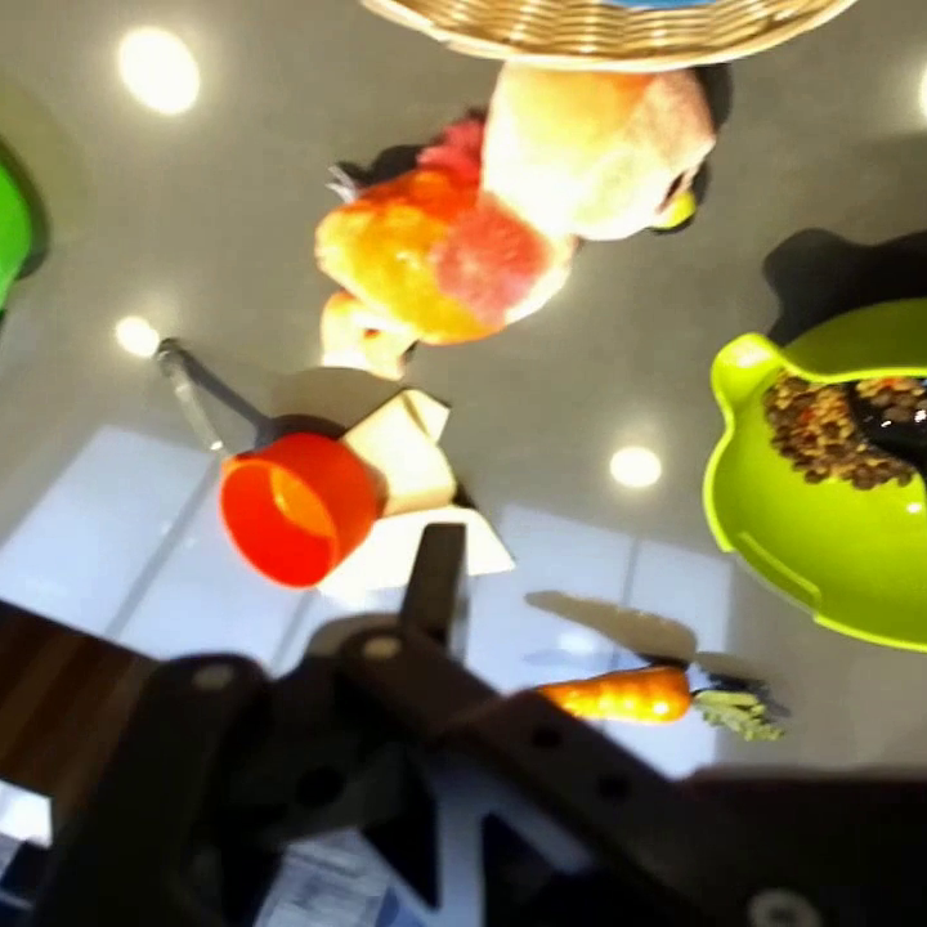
* **object width the red cup at (296, 487) (cm):** 9
* **deeper object, the black spoon at (914, 435) vs the red cup at (296, 487):** red cup
